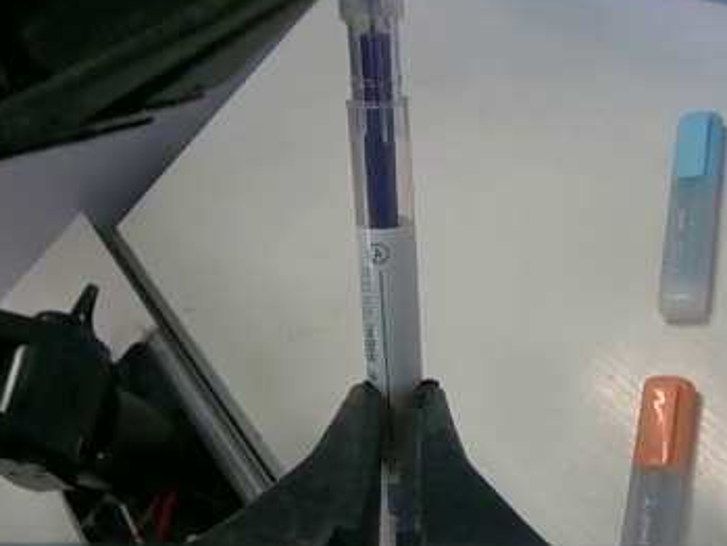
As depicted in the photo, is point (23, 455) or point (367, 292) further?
point (23, 455)

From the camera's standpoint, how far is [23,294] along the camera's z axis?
744 millimetres

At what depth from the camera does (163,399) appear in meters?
0.560

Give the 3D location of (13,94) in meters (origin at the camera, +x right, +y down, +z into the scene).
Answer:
(-0.062, -0.032, 0.153)

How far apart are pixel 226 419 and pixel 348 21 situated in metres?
0.436

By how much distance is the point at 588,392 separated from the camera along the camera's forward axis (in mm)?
399

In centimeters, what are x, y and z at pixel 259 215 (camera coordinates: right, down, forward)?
(-7.7, -4.2, 62.2)

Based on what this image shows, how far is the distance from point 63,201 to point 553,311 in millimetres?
486

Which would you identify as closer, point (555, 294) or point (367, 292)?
point (367, 292)

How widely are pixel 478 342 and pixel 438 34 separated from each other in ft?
0.859

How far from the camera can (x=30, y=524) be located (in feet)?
1.957

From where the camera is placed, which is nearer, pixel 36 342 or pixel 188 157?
pixel 36 342

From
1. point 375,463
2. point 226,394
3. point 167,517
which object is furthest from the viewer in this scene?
point 226,394

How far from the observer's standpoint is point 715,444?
35.1cm

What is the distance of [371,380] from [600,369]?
28.5cm

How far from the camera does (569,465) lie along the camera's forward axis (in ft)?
1.269

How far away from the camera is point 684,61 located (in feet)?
1.520

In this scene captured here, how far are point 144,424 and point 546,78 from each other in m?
0.330

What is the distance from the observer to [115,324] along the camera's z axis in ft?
2.112

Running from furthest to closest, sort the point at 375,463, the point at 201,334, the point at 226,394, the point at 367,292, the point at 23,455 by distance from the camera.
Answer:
the point at 201,334 → the point at 226,394 → the point at 23,455 → the point at 367,292 → the point at 375,463

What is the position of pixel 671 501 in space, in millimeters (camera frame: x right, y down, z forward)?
(135, 100, 343)

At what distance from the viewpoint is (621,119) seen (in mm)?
468

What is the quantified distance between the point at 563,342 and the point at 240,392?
22.5cm
